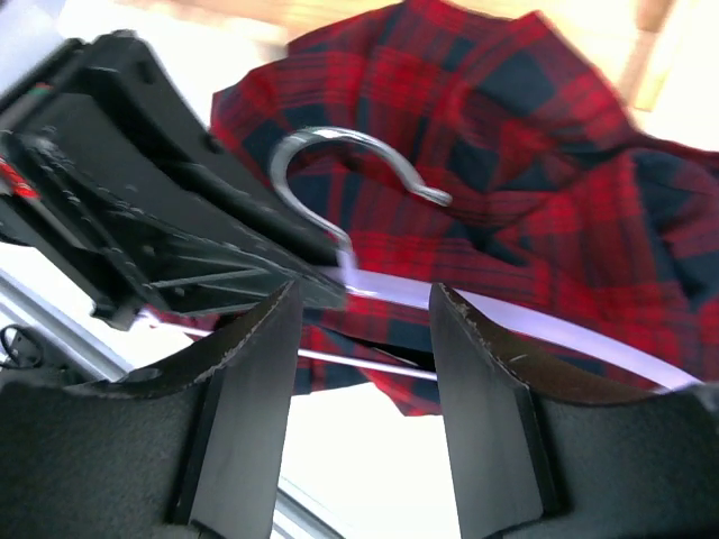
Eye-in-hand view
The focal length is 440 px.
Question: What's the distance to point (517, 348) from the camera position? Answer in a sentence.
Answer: That's 9.0 centimeters.

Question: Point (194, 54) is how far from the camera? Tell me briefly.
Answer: Depth: 47.0 centimeters.

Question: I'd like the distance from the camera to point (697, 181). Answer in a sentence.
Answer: That's 29.5 centimeters.

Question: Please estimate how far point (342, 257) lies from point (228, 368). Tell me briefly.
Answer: roughly 13.4 centimeters

